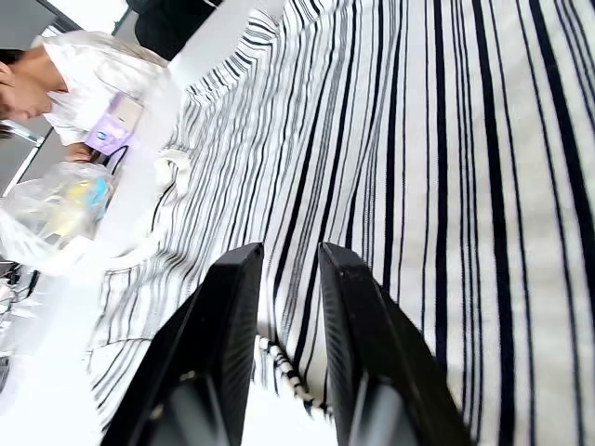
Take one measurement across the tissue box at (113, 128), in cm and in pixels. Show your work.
Real size ≈ 15.6 cm
Edge pixels: (98, 150), (134, 101)
Size in the image = √((134 − 98)² + (150 − 101)²) = 61 px
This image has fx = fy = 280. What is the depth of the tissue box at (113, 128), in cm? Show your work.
Distance from the camera = focal length × real size / size in the image = 280 × 15.6 / 61 = 71.6 cm
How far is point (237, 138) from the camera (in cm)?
29.0
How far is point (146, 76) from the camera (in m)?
0.893
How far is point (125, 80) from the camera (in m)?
0.881
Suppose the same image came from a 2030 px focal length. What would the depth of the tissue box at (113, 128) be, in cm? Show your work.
Distance from the camera = focal length × real size / size in the image = 2030 × 15.6 / 61 = 519.1 cm
